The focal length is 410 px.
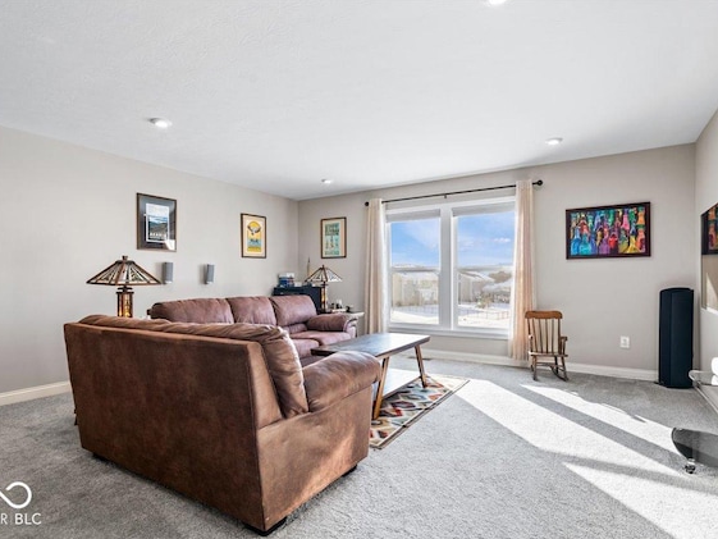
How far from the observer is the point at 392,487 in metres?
2.16

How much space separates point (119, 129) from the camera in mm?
3692

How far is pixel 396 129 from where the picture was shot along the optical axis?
380 cm

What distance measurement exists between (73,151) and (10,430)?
2618mm

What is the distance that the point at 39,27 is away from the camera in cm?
218

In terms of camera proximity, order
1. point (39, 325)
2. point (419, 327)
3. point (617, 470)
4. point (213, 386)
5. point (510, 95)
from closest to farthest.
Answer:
1. point (213, 386)
2. point (617, 470)
3. point (510, 95)
4. point (39, 325)
5. point (419, 327)

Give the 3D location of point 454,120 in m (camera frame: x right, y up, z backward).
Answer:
(0.83, 1.29, -3.60)

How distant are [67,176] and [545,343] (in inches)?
213

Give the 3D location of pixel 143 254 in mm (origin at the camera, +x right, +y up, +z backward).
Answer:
(-2466, 177, -4680)

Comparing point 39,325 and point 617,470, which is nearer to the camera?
point 617,470

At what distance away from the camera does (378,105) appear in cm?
326

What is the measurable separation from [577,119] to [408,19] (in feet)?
7.08

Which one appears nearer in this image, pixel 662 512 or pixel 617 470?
pixel 662 512

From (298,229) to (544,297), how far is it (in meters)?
3.98

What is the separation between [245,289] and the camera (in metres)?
5.96

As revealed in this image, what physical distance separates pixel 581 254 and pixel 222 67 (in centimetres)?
418

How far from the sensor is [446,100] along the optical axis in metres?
3.18

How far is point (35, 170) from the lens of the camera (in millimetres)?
3782

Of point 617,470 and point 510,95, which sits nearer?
point 617,470

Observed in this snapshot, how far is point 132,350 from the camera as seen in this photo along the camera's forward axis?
2.06 meters

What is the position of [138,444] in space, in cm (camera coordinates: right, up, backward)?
(-117, -93, -216)

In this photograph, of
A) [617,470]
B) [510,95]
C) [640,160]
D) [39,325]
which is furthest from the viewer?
[640,160]

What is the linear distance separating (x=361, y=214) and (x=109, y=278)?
3.77 m
